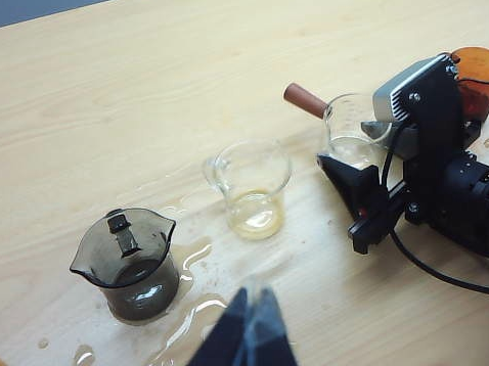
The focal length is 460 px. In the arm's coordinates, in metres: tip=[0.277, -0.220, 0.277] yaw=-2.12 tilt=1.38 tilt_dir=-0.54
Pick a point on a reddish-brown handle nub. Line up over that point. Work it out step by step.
Reddish-brown handle nub: at (301, 97)
Going straight down, the gripper lands: below the image
Gap right in the image ≈ 0.004 m
Gap up in the image ≈ 0.299 m
Image right, in the arm's axes = (cos(yaw), sin(yaw)) = (cos(-2.12), sin(-2.12)) = (-0.522, -0.853)
Image up, in the arm's axes = (-sin(yaw), cos(yaw)) = (0.853, -0.522)
Move = gap right × image right + gap up × image up = 0.004 × (-0.522, -0.853) + 0.299 × (0.853, -0.522) = (0.253, -0.159) m
Goal = tip + move = (0.277, -0.220) + (0.253, -0.159) = (0.530, -0.379) m
Length of the move = √(0.253² + (-0.159)²) = 0.299 m
Lined up already (within 0.02 m)? 0.299 ≥ 0.02, so no
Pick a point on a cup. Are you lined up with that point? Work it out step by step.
Cup: at (251, 171)
Going straight down, the gripper lands: below the image
Gap right in the image ≈ -0.044 m
Gap up in the image ≈ 0.251 m
Image right, in the arm's axes = (cos(yaw), sin(yaw)) = (cos(-2.12), sin(-2.12)) = (-0.522, -0.853)
Image up, in the arm's axes = (-sin(yaw), cos(yaw)) = (0.853, -0.522)
Move = gap right × image right + gap up × image up = -0.044 × (-0.522, -0.853) + 0.251 × (0.853, -0.522) = (0.237, -0.093) m
Goal = tip + move = (0.277, -0.220) + (0.237, -0.093) = (0.514, -0.313) m
Length of the move = √(0.237² + (-0.093)²) = 0.255 m
Lined up (within 0.02 m)? 0.255 ≥ 0.02, so no
